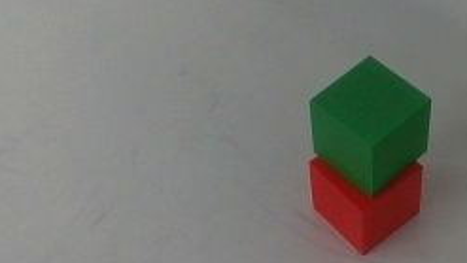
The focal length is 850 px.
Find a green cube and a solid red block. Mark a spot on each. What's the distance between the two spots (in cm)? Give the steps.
Green cube: pixel (369, 110), depth ≈ 47.2 cm
Solid red block: pixel (365, 218), depth ≈ 50.7 cm
Difference across the image ≈ 6.3 cm
Depth difference = 50.7 − 47.2 = 3.5 cm
Straight-line distance = √(difference across the image² + depth difference²) = √(6.3² + 3.5²) = 7.2 cm
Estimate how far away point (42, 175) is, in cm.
57.0
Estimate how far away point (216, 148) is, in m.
0.586
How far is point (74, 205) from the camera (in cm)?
55.5
